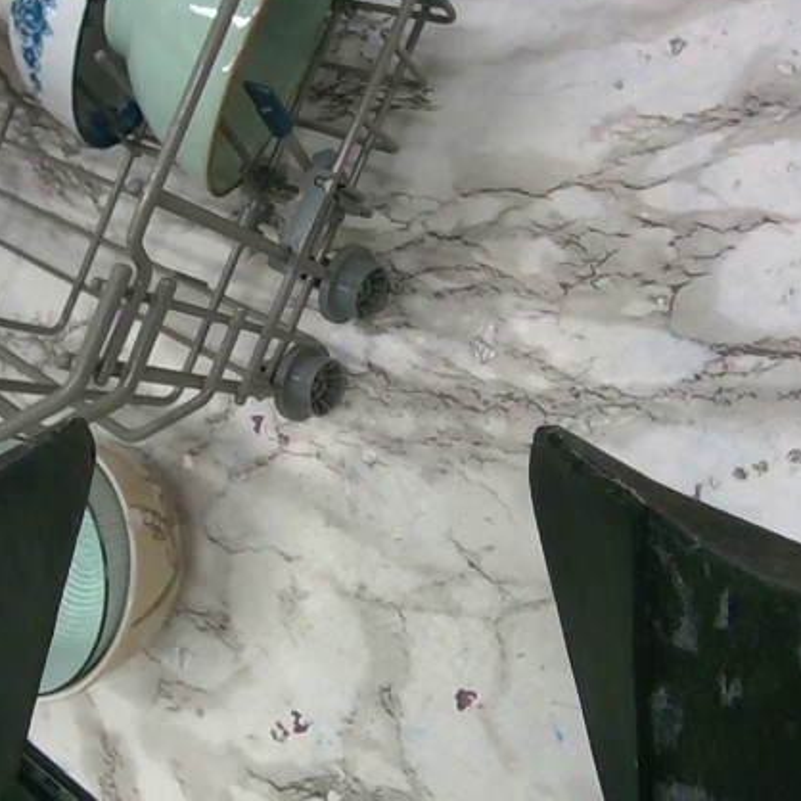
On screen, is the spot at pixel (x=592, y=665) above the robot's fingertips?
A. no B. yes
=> A
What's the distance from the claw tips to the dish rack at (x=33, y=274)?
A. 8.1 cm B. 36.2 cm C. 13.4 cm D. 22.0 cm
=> B
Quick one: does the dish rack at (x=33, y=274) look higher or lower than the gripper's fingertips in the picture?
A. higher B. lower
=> A
